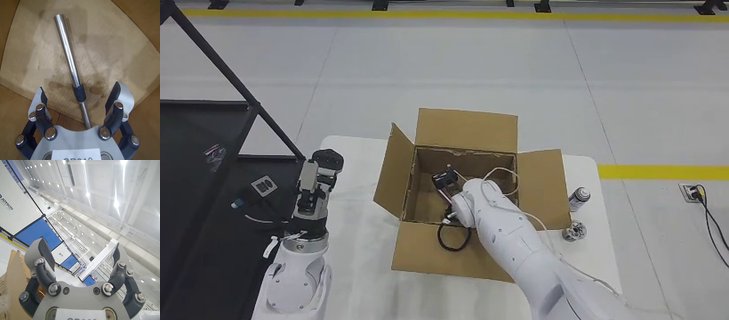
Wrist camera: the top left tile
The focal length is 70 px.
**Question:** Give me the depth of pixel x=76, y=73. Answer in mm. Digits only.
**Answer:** 130

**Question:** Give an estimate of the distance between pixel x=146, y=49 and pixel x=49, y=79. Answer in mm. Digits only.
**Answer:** 190

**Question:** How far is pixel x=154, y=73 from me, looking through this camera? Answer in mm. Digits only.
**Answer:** 140

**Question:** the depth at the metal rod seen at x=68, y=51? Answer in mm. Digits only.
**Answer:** 116

